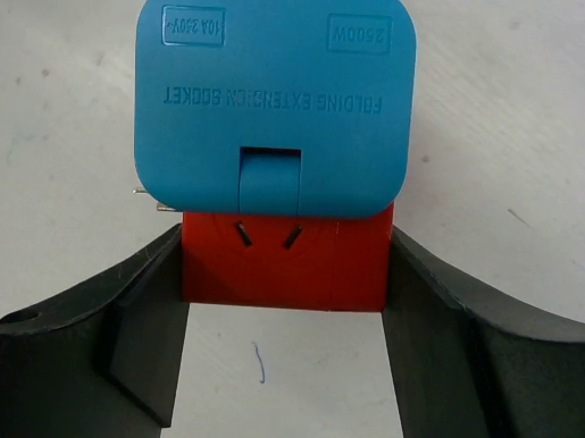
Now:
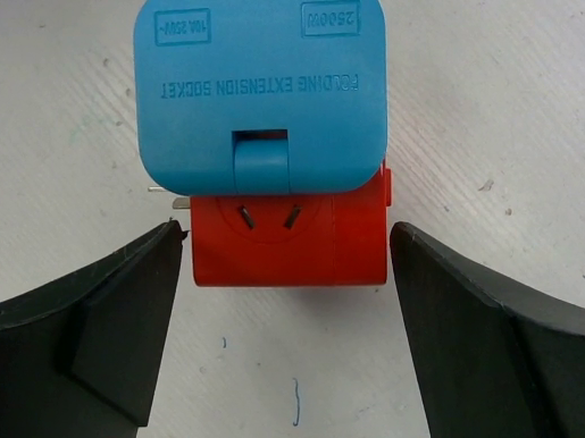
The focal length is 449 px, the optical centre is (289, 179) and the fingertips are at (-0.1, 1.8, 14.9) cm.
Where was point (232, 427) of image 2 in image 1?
[208, 390]
